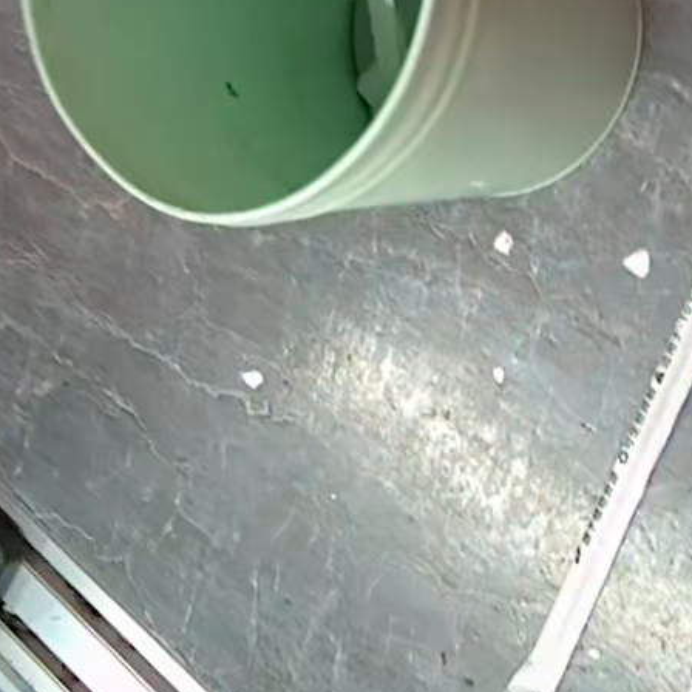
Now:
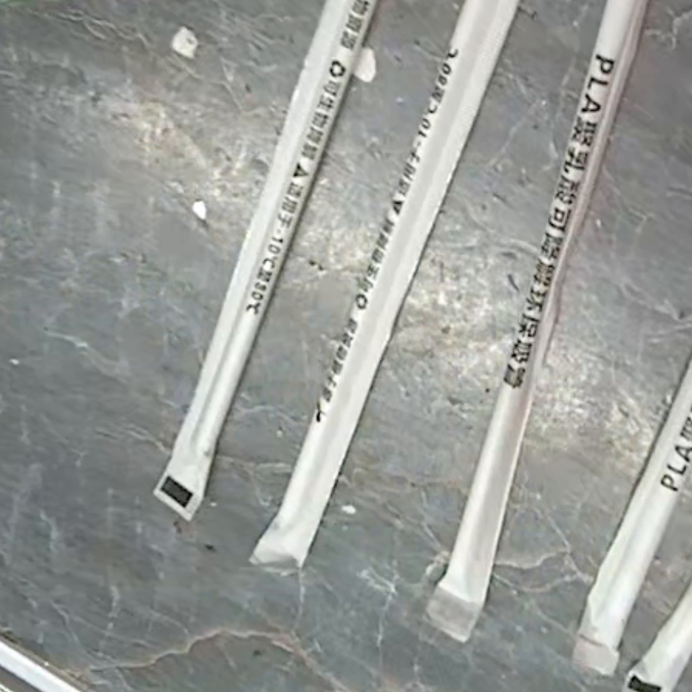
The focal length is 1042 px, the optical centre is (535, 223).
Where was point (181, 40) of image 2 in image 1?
[501, 241]
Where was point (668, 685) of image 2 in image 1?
out of view
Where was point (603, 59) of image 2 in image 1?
out of view
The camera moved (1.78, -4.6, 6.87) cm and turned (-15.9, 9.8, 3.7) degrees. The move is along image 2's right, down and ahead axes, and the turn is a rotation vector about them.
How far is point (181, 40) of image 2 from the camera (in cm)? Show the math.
Same point in image 1: (501, 241)
Lens distortion: small, but non-square pixels can throw off triangulation
Depth ~ 27.7 cm
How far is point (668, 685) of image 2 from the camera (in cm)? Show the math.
Same point in image 1: out of view, so can't triangulate
Depth ~ 31.7 cm
